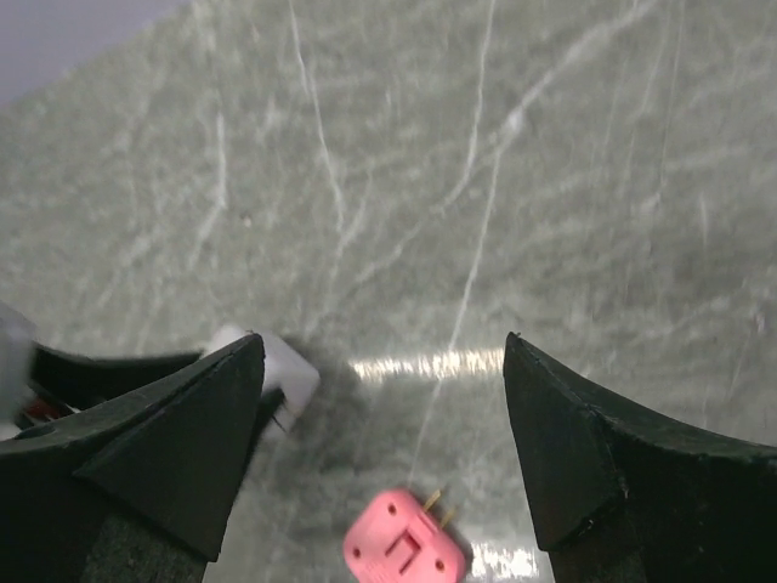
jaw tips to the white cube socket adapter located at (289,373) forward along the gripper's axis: 7.5 cm
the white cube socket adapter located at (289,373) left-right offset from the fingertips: left: 6.5 cm
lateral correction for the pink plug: right: 0.4 cm
